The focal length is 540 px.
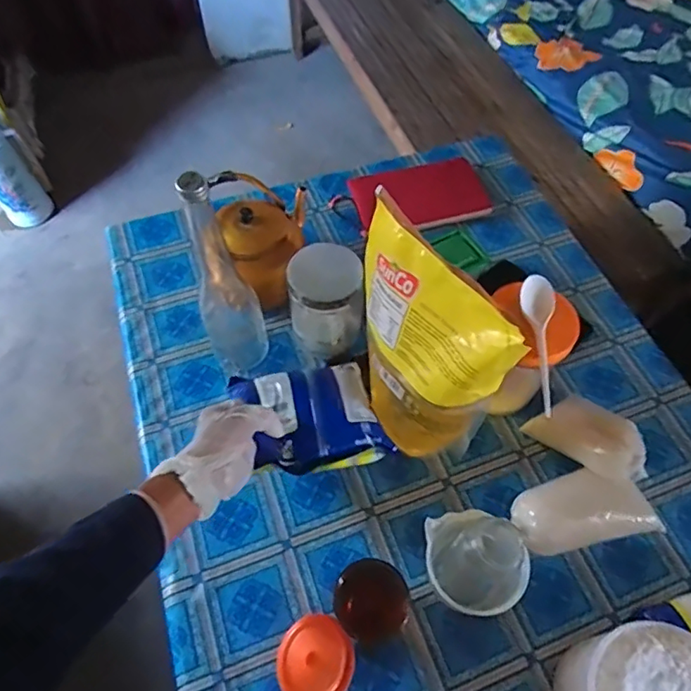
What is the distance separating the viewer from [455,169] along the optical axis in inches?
32.81

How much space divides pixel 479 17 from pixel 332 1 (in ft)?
1.446

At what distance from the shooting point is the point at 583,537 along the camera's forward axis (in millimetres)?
570

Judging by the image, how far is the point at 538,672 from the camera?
1.728 feet

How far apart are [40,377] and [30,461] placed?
0.752 ft

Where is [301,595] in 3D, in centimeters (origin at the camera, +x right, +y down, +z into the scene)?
(-4.6, 26.1, 56.5)

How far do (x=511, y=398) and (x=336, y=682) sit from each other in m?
0.360

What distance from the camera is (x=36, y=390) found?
1.433m

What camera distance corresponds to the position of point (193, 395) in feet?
2.270

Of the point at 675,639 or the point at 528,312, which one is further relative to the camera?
the point at 528,312

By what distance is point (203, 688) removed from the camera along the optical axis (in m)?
0.523

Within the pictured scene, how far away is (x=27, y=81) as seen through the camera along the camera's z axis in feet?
6.018

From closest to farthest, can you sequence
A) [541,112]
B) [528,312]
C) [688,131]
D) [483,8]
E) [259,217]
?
[528,312]
[259,217]
[688,131]
[541,112]
[483,8]

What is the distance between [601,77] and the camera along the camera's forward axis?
1.342 metres

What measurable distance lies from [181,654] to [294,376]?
12.06 inches

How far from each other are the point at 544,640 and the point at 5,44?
2.174m

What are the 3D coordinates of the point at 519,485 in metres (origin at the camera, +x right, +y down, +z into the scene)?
(0.199, 0.161, 0.619)

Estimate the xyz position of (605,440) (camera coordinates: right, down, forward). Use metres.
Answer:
(0.278, 0.102, 0.578)

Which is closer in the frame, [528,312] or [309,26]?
[528,312]

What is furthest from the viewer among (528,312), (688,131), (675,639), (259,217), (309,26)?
(309,26)

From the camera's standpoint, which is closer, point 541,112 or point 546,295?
point 546,295

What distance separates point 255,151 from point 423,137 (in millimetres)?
678

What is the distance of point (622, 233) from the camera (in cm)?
133.1
